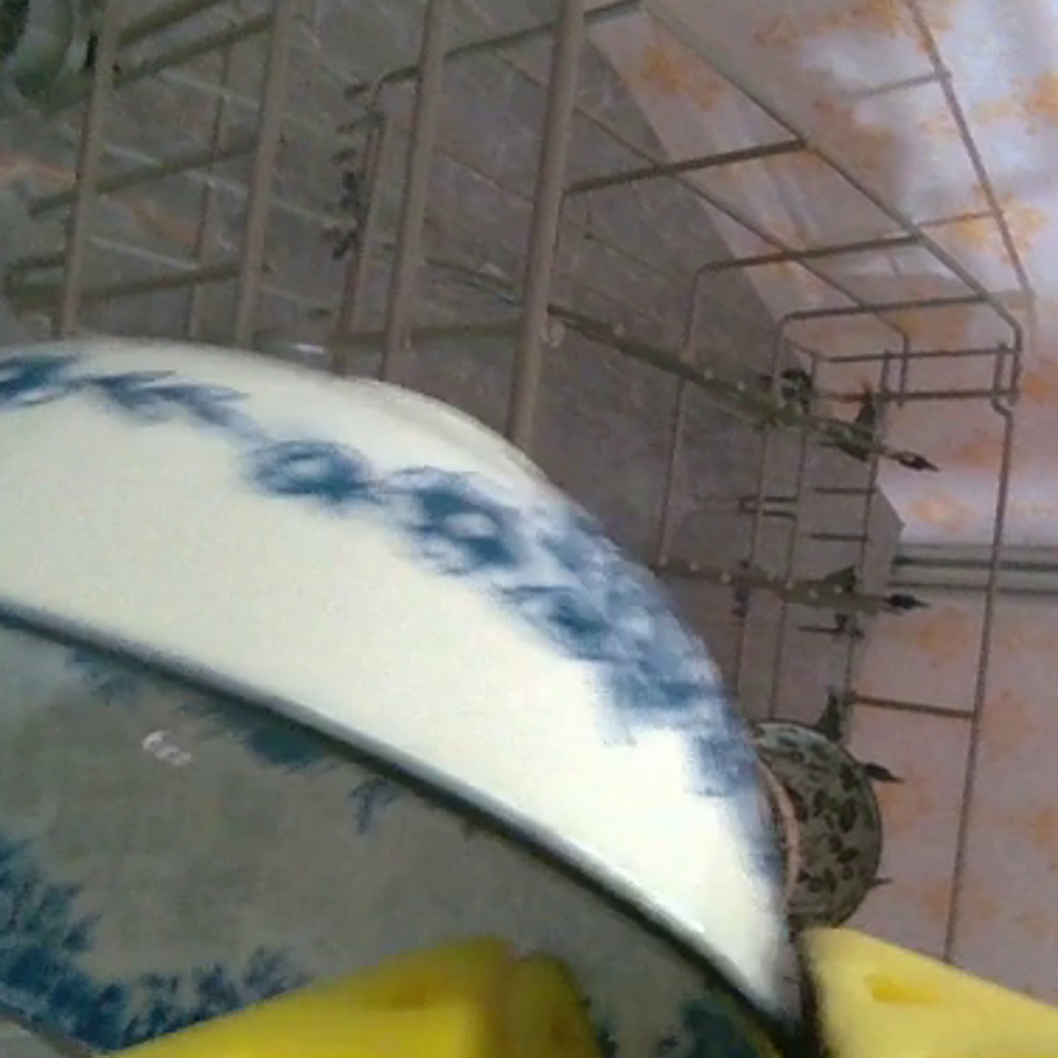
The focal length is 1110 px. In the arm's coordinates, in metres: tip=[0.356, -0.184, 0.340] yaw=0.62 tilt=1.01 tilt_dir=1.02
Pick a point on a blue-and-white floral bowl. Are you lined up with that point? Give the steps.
Blue-and-white floral bowl: at (77, 801)
Spot straight below the gripper: (122, 826)
Error right in the picture ≈ -0.004 m
Error up in the picture ≈ 0.003 m
Picture right, in the arm's axes = (cos(yaw), sin(yaw)) = (cos(0.62), sin(0.62)) = (0.814, 0.581)
Picture up, in the arm's axes = (-sin(yaw), cos(yaw)) = (-0.581, 0.814)
Move = error right * picture right + error up * picture up = -0.004 * (0.814, 0.581) + 0.003 * (-0.581, 0.814) = (-0.005, 0.000) m
Target = tip + move = (0.356, -0.184) + (-0.005, 0.000) = (0.351, -0.184) m
Distance to move = sqrt((-0.005)^2 + 0.000^2) = 0.005 m
Lined up (within 0.02 m)? 0.005 < 0.02, so yes
